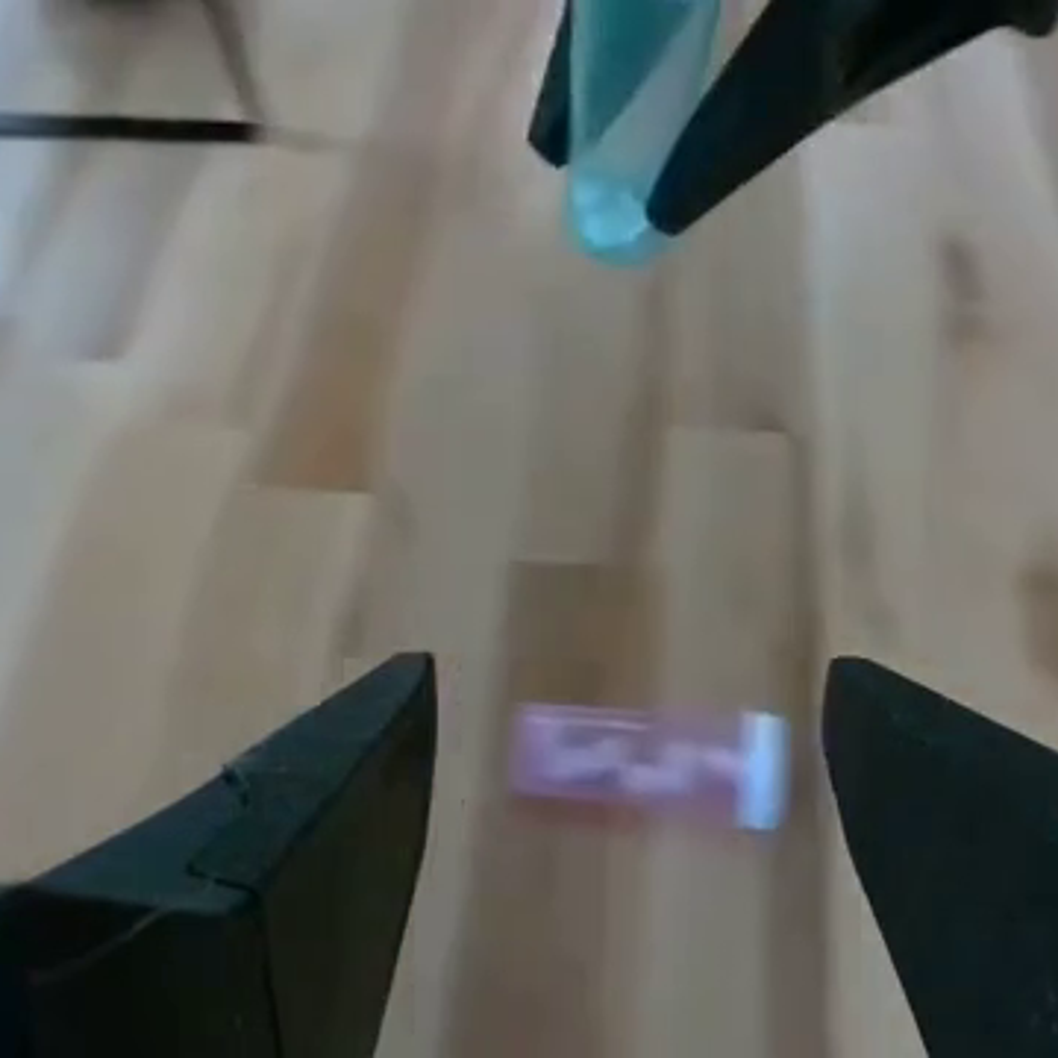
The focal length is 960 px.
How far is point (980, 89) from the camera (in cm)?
36.5
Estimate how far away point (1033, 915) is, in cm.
7.0
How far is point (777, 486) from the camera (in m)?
0.281
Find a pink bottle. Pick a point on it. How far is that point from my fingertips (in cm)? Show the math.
Where the fingertips would meet: at (650, 704), depth ≈ 11.0 cm
Pink bottle: at (642, 759), depth ≈ 24.2 cm
Forward = object depth - fingertip depth = 24.2 - 11.0 = 13.2 cm
Right of the fingertips ≈ 1.0 cm
Down from the fingertips ≈ 3.7 cm
Total distance = sqrt(forward^2 + right^2 + down^2) = sqrt(13.2^2 + 1.0^2 + 3.7^2) = 13.7 cm
